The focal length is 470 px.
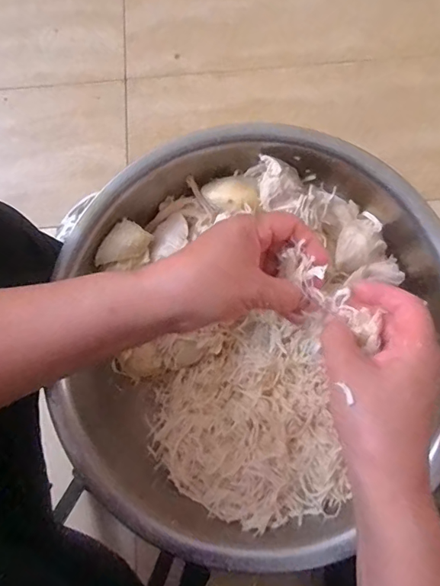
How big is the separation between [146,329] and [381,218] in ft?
0.940

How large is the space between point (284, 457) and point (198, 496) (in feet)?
0.282

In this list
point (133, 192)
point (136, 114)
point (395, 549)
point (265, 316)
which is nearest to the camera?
point (395, 549)

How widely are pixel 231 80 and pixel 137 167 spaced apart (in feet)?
1.557

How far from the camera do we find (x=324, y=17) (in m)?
0.810

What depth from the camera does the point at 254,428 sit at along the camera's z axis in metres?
0.473

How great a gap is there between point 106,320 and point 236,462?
23.3 centimetres

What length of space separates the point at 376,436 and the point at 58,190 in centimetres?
70.6

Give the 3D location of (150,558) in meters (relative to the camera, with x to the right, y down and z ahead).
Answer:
(-0.099, 0.373, 0.732)

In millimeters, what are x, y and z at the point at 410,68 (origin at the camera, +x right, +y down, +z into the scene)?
(346, -408, 795)

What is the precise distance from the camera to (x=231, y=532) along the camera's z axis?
17.50 inches

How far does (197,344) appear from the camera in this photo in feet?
1.665

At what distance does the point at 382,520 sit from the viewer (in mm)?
273

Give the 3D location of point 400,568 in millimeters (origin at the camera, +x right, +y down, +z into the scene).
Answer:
(95, 142, 268)

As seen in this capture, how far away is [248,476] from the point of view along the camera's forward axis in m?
0.448

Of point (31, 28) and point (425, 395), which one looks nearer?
point (425, 395)

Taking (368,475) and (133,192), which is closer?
(368,475)

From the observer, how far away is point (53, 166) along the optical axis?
803mm

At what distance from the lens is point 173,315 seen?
0.296 metres

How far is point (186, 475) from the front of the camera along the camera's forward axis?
46.6 cm

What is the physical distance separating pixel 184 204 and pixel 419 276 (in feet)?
0.828

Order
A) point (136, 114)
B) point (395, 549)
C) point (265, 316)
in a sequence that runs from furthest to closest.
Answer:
1. point (136, 114)
2. point (265, 316)
3. point (395, 549)

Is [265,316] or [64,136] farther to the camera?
[64,136]
